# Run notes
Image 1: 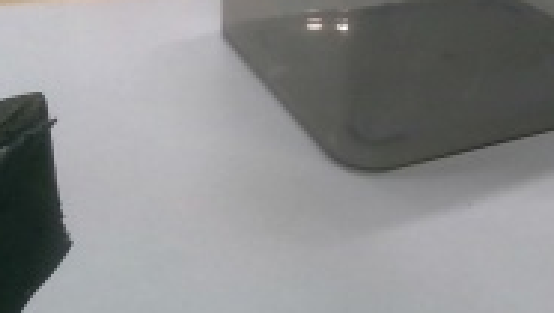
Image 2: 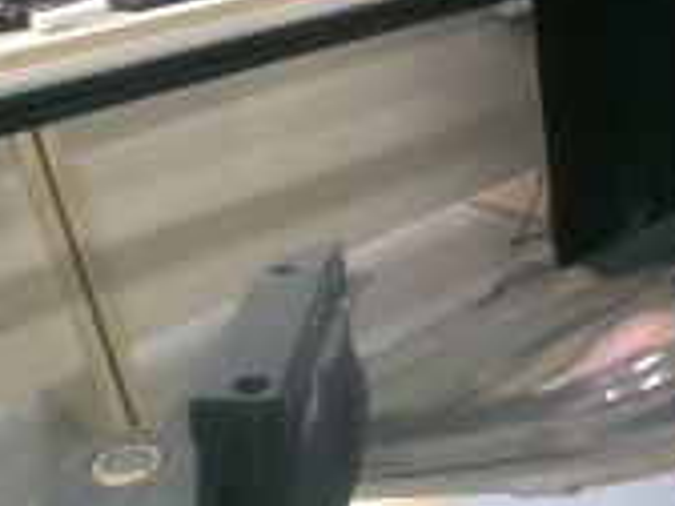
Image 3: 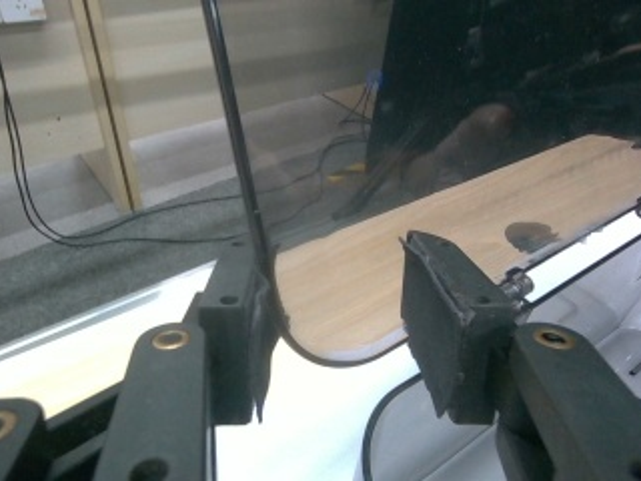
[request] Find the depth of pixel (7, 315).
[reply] 101.7 cm
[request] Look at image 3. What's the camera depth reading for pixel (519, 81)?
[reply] 14.6 cm
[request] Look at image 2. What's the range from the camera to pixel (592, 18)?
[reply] 130.5 cm
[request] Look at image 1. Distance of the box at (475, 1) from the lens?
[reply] 23.5 cm
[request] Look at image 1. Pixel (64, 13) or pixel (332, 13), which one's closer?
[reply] pixel (332, 13)
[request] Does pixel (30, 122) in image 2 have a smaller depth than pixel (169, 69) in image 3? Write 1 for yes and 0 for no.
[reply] 1
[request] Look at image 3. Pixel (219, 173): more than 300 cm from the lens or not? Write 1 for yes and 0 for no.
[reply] 0
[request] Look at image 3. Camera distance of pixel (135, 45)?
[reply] 110.0 cm
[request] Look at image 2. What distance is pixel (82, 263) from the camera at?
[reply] 138.1 cm
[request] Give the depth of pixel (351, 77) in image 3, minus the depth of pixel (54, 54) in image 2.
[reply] -116.3 cm
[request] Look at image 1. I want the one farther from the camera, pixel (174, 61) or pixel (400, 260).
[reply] pixel (174, 61)
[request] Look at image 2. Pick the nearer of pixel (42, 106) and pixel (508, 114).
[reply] pixel (42, 106)
